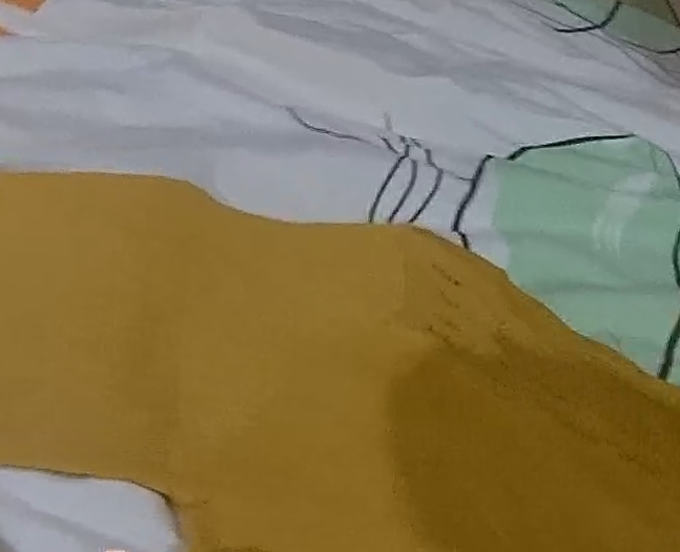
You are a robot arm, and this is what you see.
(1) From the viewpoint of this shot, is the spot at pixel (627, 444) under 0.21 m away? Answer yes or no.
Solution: No
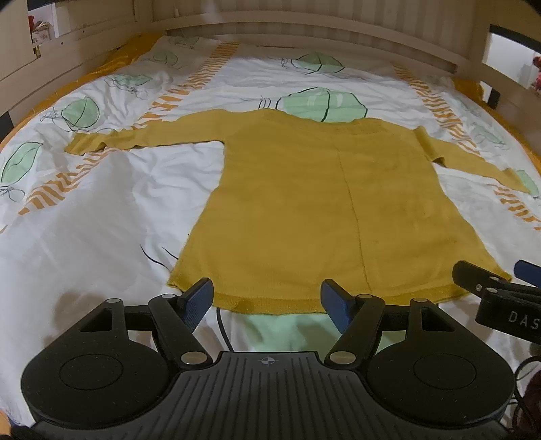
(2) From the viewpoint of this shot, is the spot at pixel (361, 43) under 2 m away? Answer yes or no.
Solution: Yes
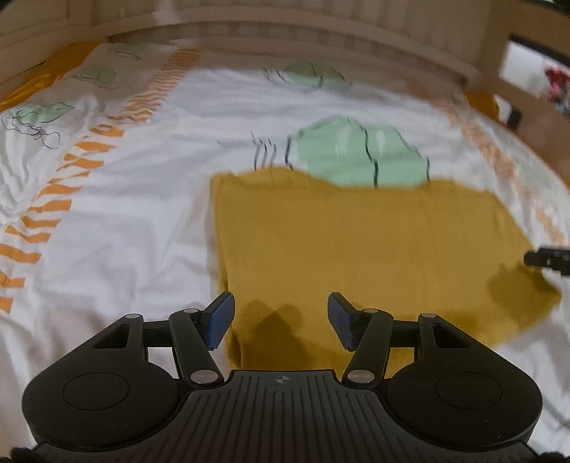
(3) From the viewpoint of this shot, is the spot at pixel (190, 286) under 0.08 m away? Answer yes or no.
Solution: No
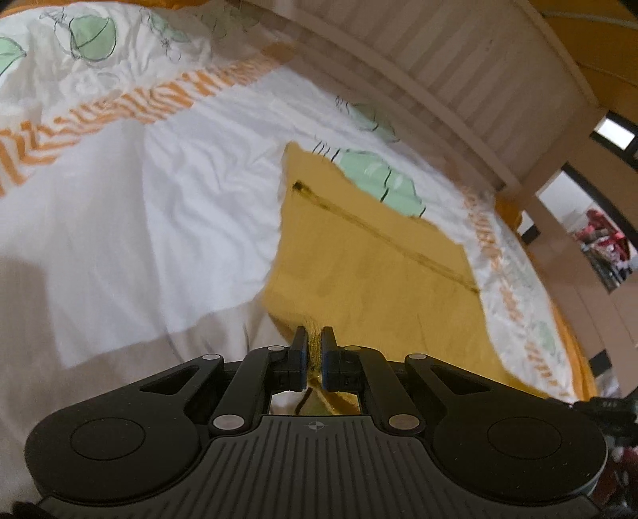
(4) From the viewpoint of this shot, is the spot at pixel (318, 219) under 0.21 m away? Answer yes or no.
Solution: No
